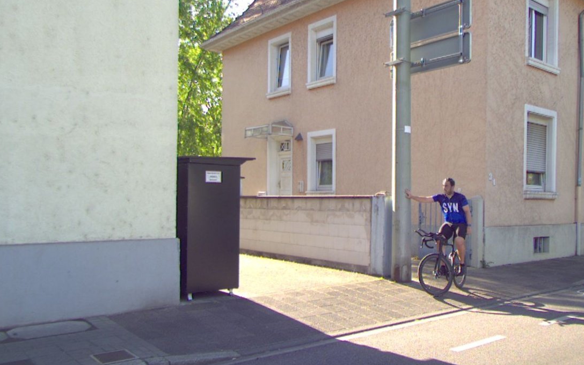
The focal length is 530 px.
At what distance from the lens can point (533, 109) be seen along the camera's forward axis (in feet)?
44.4

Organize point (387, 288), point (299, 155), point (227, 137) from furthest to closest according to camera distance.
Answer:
point (227, 137)
point (299, 155)
point (387, 288)

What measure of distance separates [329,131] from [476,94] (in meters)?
5.07

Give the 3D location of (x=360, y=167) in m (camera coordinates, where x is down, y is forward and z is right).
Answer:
(-0.39, 15.16, 1.95)

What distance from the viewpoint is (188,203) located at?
24.5 feet

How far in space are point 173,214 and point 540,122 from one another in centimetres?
1073

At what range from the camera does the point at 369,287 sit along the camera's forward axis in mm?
8631

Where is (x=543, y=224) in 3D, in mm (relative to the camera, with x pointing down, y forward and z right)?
(1026, 13432, 6458)

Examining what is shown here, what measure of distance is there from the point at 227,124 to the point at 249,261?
400 inches

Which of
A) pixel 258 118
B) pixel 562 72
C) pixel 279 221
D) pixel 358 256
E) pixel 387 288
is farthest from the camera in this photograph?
pixel 258 118

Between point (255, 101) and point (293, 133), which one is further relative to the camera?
point (255, 101)

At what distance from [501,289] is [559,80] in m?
7.48

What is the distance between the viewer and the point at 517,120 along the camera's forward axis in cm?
1280

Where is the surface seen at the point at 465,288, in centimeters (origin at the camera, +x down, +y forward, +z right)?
(177, 910, 301)

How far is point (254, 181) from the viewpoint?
63.6ft

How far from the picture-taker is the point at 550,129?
1418 centimetres

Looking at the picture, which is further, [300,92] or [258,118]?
[258,118]

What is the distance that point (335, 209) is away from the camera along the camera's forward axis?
10867 mm

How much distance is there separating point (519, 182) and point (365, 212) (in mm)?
4934

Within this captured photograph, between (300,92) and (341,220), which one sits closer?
(341,220)

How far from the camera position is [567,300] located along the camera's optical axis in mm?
8358

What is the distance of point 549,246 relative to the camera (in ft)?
45.4

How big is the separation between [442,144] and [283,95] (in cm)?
668
